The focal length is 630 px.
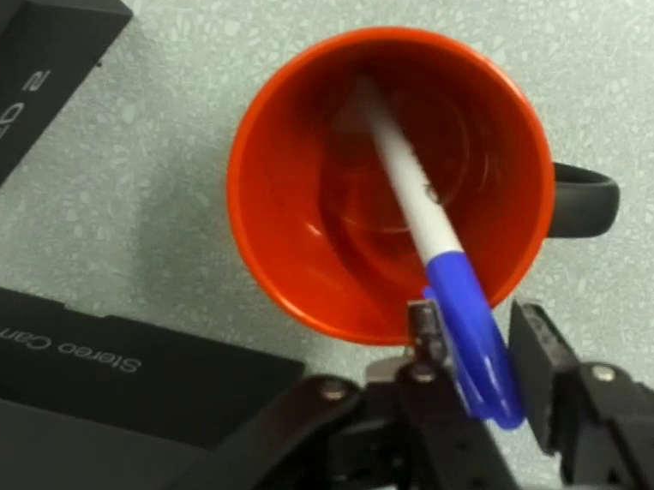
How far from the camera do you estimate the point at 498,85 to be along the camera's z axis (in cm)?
16.2

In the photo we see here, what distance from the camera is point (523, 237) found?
178 mm

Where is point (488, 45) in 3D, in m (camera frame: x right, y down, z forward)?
(0.061, -0.075, 0.238)

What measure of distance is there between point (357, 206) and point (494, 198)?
55mm

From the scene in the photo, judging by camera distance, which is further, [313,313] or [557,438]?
[313,313]

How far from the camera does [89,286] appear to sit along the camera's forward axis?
286 millimetres

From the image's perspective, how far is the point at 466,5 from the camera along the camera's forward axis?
0.770ft

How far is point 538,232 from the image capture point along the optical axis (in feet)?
0.559

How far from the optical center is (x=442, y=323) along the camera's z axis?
0.149 m

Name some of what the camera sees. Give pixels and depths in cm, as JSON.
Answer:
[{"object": "pen", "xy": [419, 206], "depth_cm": 18.6}, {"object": "mug cup", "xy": [288, 206], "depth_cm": 21.1}]

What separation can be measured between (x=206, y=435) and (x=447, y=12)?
178 millimetres

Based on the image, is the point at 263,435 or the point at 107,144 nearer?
the point at 263,435

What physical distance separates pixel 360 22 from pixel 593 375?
167mm

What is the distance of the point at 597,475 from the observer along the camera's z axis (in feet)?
0.338

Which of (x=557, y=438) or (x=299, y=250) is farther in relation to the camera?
(x=299, y=250)

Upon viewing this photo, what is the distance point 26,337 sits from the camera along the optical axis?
0.254m

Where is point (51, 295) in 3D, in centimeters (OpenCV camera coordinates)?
(-12.4, 2.3, 28.9)

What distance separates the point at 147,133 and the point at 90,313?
88 millimetres
